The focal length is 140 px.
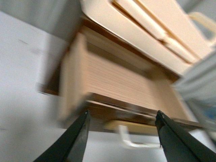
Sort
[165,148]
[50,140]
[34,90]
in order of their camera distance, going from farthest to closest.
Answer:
[34,90], [50,140], [165,148]

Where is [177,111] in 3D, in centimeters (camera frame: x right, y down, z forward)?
(18.7, 7.6, 35.9)

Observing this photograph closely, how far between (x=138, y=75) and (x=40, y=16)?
38.6 cm

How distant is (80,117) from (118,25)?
201mm

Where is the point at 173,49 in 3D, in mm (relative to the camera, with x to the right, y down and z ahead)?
(149, -76, 305)

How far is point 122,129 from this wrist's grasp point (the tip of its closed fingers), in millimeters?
93

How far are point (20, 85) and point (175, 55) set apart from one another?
0.373 m

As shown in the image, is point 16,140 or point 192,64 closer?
point 16,140

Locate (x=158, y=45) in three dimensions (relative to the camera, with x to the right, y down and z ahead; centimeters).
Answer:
(10.9, -8.1, 28.8)

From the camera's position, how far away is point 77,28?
24.0 centimetres

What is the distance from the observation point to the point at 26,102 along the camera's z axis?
29.3cm

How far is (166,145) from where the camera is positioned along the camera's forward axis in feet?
0.278

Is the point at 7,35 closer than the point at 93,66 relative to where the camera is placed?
No

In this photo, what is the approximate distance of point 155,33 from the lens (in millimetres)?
266

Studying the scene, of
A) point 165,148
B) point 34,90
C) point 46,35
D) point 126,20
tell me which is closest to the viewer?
point 165,148

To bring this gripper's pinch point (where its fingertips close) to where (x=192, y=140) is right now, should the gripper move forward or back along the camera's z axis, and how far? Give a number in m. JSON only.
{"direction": "back", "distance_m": 0.032}

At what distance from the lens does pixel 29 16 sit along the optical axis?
0.454m

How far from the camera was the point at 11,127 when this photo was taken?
0.816ft

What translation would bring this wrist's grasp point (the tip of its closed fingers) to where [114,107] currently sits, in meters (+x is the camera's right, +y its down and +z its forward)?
(-0.001, 0.006, 0.050)

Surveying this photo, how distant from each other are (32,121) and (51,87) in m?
0.089

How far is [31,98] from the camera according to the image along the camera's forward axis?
11.95 inches

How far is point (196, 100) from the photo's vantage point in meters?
0.886

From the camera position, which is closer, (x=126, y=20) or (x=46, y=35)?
(x=126, y=20)

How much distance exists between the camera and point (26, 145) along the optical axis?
247mm

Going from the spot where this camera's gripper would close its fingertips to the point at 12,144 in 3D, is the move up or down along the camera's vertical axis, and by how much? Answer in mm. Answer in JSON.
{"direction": "down", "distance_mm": 87}

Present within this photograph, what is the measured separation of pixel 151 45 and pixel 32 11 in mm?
409

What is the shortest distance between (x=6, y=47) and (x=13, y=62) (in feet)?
0.182
